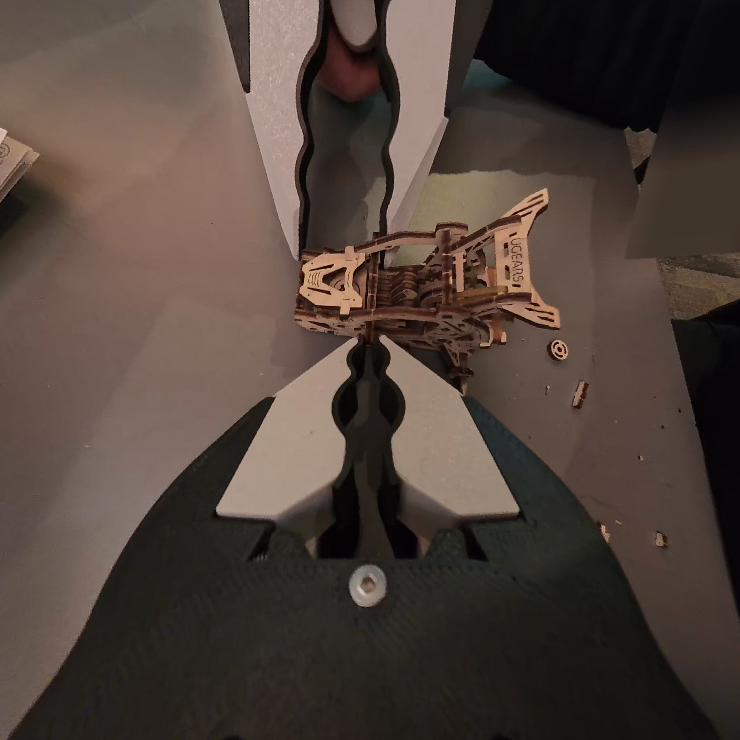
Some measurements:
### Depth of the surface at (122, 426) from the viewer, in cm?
The surface at (122, 426) has a depth from the camera of 13.0 cm.

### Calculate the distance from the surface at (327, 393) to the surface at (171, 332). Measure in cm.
The actual distance between the surface at (327, 393) and the surface at (171, 332) is close to 9.4 cm.

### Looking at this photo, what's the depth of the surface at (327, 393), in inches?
The surface at (327, 393) is at a depth of 3.8 in.

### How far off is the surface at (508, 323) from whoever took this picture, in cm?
Seen from the camera, the surface at (508, 323) lies at a depth of 19.6 cm.

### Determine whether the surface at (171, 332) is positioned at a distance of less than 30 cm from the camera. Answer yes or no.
Yes

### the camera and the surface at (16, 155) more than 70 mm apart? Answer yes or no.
Yes

